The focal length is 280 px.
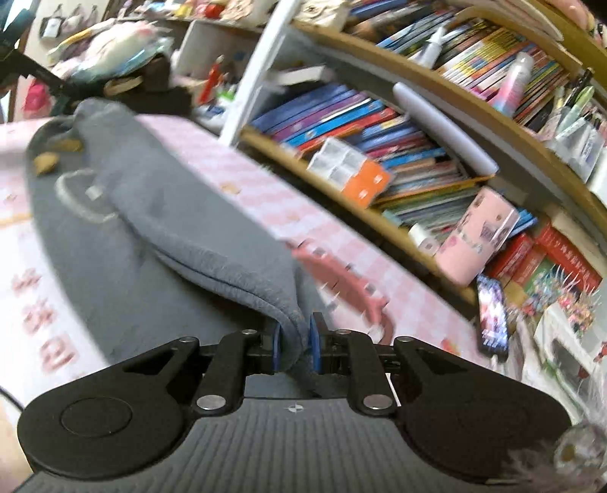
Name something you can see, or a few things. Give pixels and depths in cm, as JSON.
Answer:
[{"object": "tabletop", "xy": [342, 243], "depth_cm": 42.4}]

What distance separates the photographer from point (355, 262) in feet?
1.29

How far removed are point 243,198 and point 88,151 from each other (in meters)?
0.24

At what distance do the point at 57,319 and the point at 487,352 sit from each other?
1.678 ft

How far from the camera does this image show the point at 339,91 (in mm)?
517

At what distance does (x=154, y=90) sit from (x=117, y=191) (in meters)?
0.49

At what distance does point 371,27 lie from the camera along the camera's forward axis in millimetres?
422

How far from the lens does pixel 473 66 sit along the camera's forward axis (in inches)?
14.06

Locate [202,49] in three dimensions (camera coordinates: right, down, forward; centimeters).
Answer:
(-29.8, -66.9, 72.3)

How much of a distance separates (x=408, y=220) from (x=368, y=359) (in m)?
0.48

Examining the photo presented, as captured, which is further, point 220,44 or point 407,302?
point 220,44

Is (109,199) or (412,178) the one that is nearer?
(109,199)

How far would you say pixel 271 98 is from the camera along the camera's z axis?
59.0 cm

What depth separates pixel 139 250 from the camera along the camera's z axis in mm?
201

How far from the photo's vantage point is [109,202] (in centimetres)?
24.0

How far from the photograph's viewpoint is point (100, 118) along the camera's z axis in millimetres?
318

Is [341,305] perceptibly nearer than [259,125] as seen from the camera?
Yes

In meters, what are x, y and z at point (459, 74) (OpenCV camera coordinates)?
(0.305, -0.327, 0.378)
